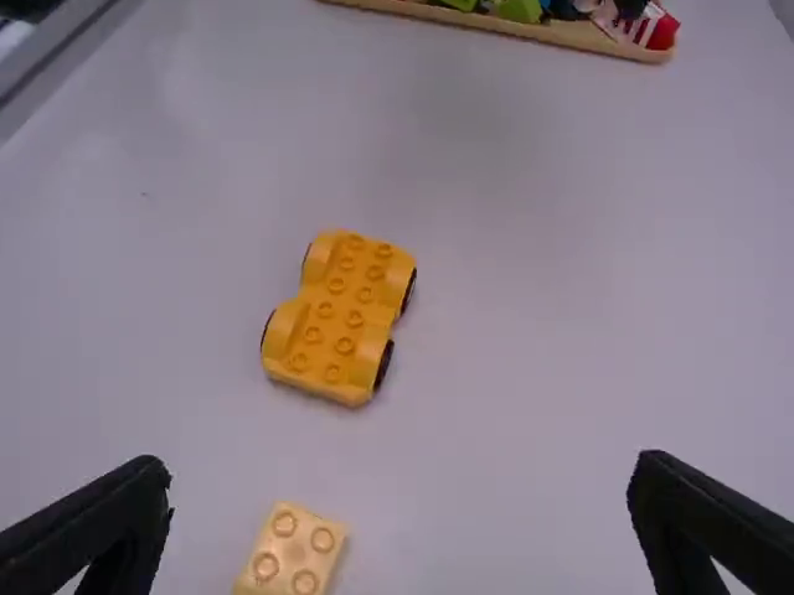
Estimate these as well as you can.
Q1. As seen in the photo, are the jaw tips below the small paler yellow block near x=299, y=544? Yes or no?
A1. No.

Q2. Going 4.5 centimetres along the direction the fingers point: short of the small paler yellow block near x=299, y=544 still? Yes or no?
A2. Yes

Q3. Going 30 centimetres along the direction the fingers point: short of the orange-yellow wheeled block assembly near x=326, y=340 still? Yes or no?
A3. No

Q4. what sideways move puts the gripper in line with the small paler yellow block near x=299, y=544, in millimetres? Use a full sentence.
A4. The left/right displacement of the small paler yellow block near x=299, y=544 relative to the tool tip is 40 millimetres left.

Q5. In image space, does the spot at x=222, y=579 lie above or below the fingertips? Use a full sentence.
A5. In the camera image, the spot at x=222, y=579 is below the fingertips.

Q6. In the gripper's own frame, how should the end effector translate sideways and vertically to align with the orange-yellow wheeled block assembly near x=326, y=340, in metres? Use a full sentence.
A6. Aligning the claw with the orange-yellow wheeled block assembly near x=326, y=340 in the gripper frame takes 0.04 metres left and 0.05 metres down.

